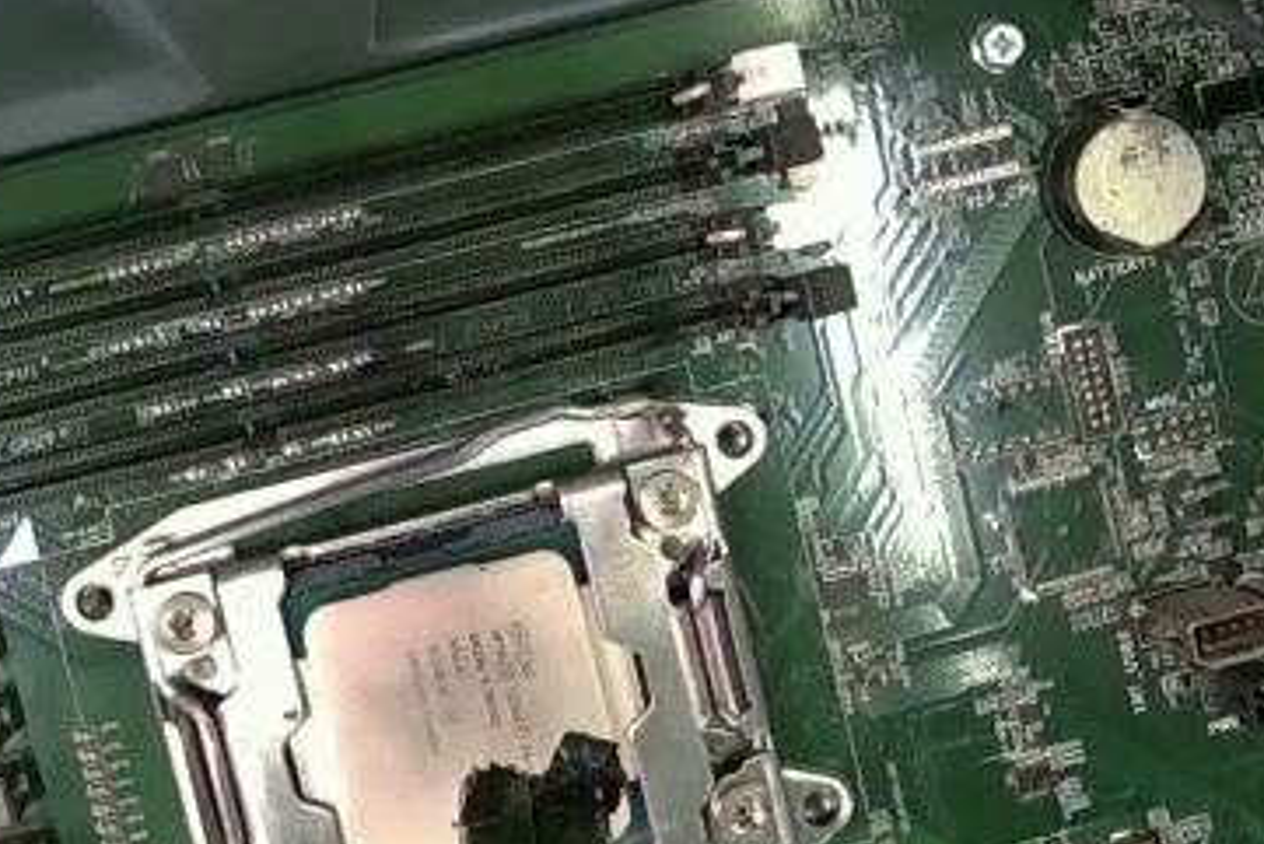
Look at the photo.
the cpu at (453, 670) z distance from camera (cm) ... 19.4
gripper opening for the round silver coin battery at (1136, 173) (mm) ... 21
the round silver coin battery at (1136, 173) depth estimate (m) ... 0.202
